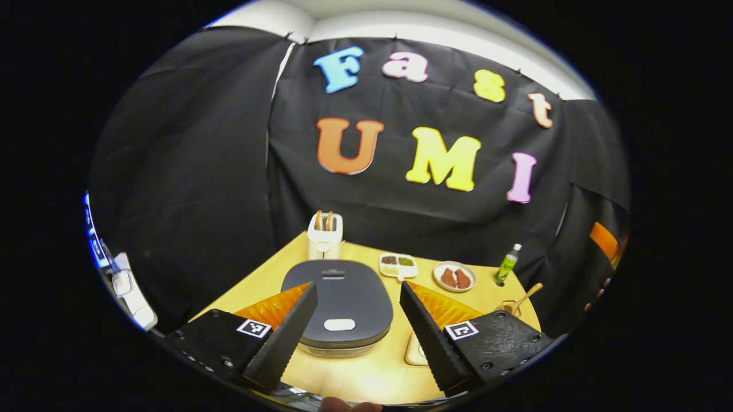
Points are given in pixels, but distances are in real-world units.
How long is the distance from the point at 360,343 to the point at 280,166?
904 mm

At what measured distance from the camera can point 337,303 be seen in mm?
286

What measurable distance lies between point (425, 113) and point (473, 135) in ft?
0.825

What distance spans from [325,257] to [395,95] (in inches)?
32.59

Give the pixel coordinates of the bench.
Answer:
(366, 374)

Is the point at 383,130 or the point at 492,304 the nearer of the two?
the point at 492,304

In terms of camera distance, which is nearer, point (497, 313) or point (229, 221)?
point (497, 313)

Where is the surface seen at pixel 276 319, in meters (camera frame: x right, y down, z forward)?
(-0.052, 0.074, 0.080)

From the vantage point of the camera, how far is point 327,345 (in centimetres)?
21.0

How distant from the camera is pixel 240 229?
2.508 feet

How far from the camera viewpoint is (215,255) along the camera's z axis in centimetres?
63.9

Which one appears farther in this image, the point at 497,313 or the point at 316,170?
the point at 316,170

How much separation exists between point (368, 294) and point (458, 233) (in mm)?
672

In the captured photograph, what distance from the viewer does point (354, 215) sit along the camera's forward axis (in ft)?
2.854

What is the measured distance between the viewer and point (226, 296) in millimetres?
362

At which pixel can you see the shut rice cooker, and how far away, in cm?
(345, 300), 29.6 cm

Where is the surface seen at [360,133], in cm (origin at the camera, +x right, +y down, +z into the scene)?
(-2.0, -38.9, 76.3)

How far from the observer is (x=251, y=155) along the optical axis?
0.725 meters

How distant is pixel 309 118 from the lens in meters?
0.758
